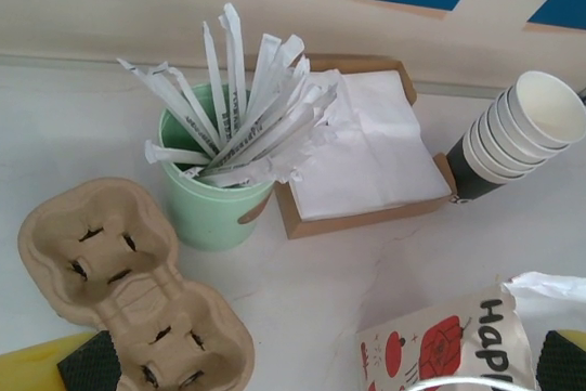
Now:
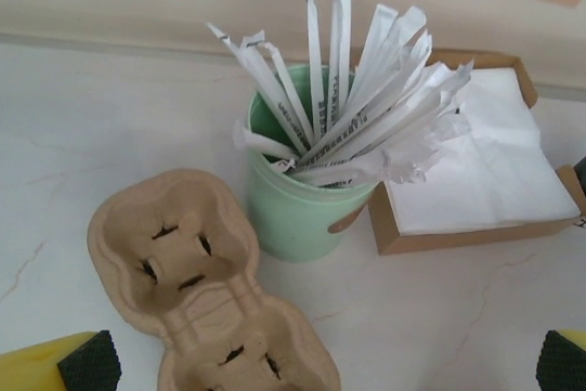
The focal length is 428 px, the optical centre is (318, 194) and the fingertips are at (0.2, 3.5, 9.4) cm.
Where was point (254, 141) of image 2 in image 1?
[164, 155]
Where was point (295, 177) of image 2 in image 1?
[203, 180]
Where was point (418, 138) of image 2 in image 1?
[298, 145]
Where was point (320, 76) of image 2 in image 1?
[220, 92]
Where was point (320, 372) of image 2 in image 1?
[236, 339]
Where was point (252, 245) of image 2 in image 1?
[172, 239]
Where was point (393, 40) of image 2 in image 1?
[279, 63]
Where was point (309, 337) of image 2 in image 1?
[225, 312]
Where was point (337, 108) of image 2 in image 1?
[238, 118]
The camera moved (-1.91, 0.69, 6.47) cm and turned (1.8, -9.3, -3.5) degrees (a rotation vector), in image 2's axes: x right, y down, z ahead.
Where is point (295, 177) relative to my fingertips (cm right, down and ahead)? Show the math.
Same point in image 1: (203, 180)
Lens distortion: small
With the camera's turn undone = (203, 180) rotated by (-1.8, 9.3, 3.5) degrees = (276, 189)
Shift in x = 276 - 295 = -19 px
Pixels from centre = 276 - 318 = -42 px
Depth = (focal length * move right - pixels from centre * move ahead) / shift = (428 * (-1.91) - (-42) * 6.47) / (-19) = (-817.48 - (-271.74)) / (-19) = -545.74 / (-19) = 28.7 cm
Right of the camera = (x - centre x) * depth / focal length = (295 - 318) * 28.7 / 428 = -1.5 cm
Down from the camera = (y - centre y) * depth / focal length = (177 - 194) * 28.7 / 428 = -1.1 cm
From the fingertips = (right, down, depth) - fingertips = (-1.5, -1.1, 28.7) - (0.2, 3.5, 9.4) = (-1.7, -4.6, 19.3) cm
Would the fingertips close on that exact spot? no
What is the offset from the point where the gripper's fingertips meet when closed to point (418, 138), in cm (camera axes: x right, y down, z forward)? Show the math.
Same point in image 1: (298, 145)
Lens distortion: small
With the camera's turn undone = (298, 145) rotated by (-1.8, 9.3, 3.5) degrees = (370, 159)
Shift in x = 370 - 418 = -48 px
Pixels from centre = 370 - 318 = 52 px
Depth = (focal length * move right - pixels from centre * move ahead) / shift = (428 * (-1.91) - 52 * 6.47) / (-48) = (-817.48 - 336.44) / (-48) = -1153.92 / (-48) = 24.0 cm
Right of the camera = (x - centre x) * depth / focal length = (418 - 318) * 24.0 / 428 = 5.6 cm
Down from the camera = (y - centre y) * depth / focal length = (138 - 194) * 24.0 / 428 = -3.1 cm
From the fingertips = (right, down, depth) - fingertips = (5.6, -3.1, 24.0) - (0.2, 3.5, 9.4) = (5.4, -6.6, 14.6) cm
Would the fingertips close on that exact spot? no
